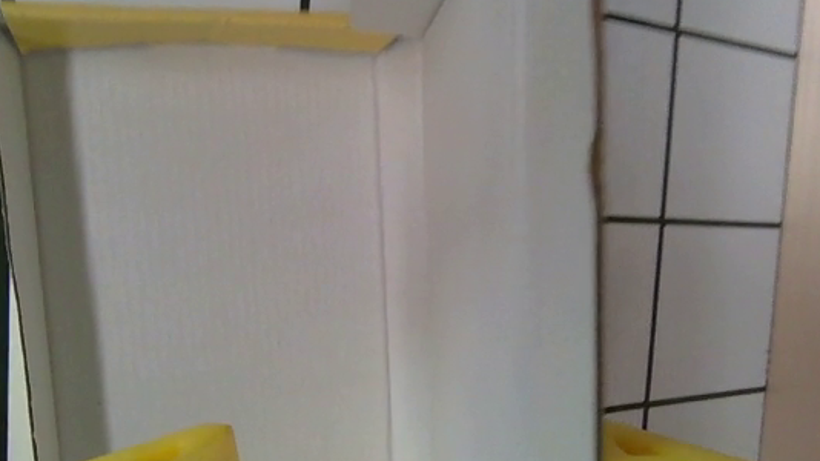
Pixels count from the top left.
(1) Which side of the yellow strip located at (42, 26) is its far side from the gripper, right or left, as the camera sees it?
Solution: left
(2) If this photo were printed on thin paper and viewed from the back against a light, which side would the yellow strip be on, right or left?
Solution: right
